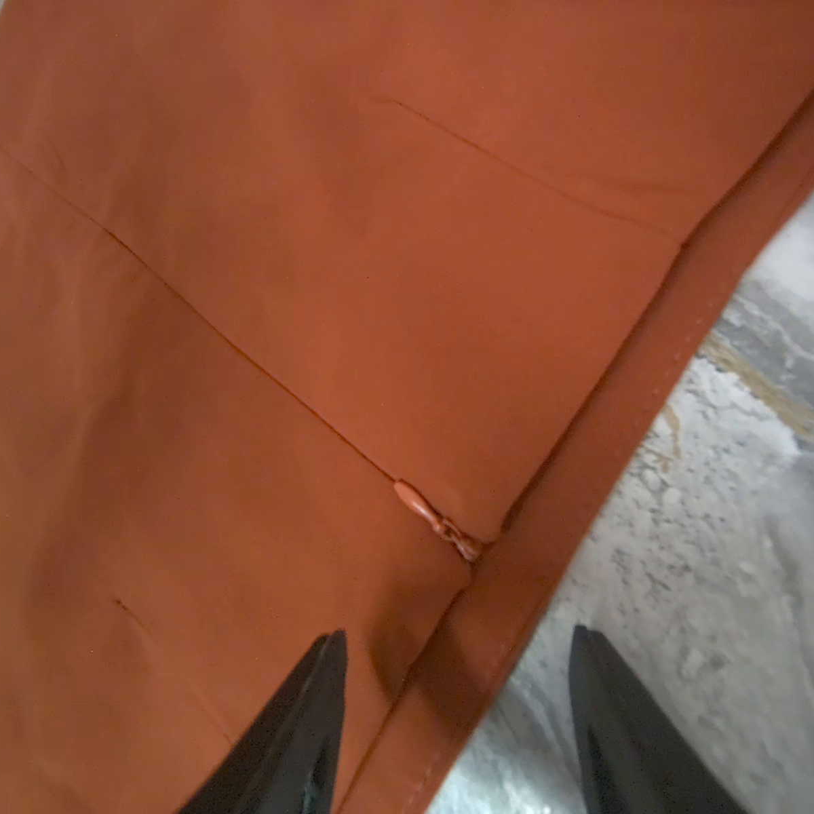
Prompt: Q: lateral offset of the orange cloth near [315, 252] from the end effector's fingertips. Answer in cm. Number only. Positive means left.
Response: 4.6

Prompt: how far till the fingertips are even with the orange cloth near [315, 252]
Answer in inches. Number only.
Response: 2.9

